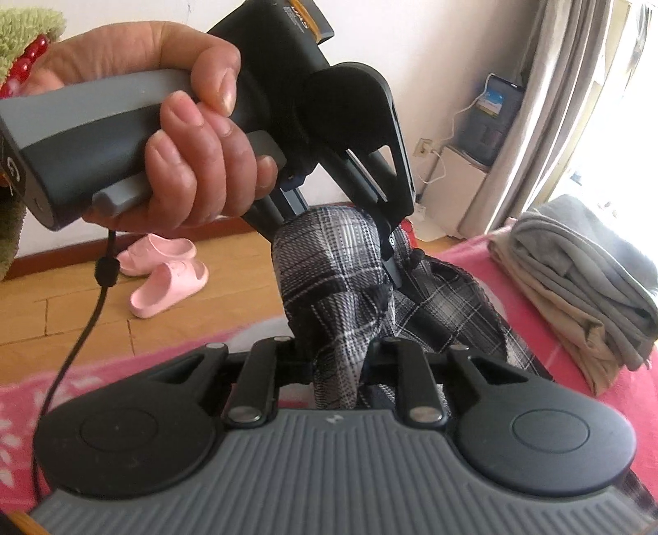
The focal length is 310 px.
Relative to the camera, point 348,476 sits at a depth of 4.4cm.
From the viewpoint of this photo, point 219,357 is 8.5cm away.
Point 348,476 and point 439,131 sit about 127.7cm from each other.
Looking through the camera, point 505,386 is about 6.5cm away.
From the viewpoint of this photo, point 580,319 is 26.0cm away.
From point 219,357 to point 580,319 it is 35.6cm.
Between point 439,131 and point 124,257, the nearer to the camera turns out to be point 124,257.
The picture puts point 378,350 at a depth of 10.4cm.
